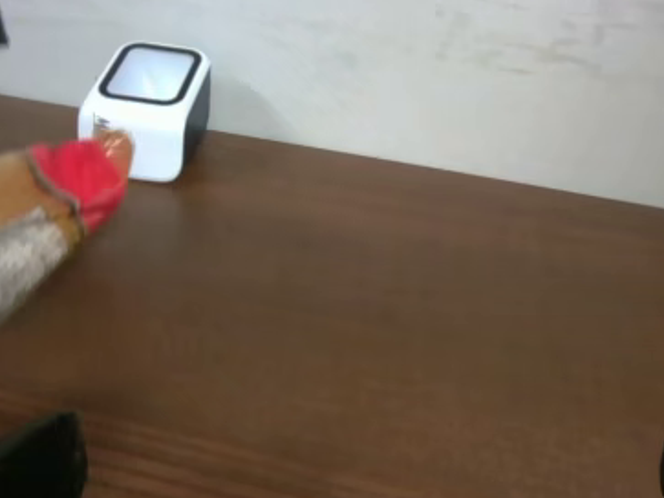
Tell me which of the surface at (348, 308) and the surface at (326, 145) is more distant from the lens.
The surface at (326, 145).
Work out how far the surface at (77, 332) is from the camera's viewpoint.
36.1 cm.
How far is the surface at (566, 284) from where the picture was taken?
45.6 cm.
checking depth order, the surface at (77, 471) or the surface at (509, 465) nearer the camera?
The surface at (77, 471).
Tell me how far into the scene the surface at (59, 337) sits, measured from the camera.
35.5 cm.
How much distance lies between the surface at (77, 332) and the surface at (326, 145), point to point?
34.7 cm.
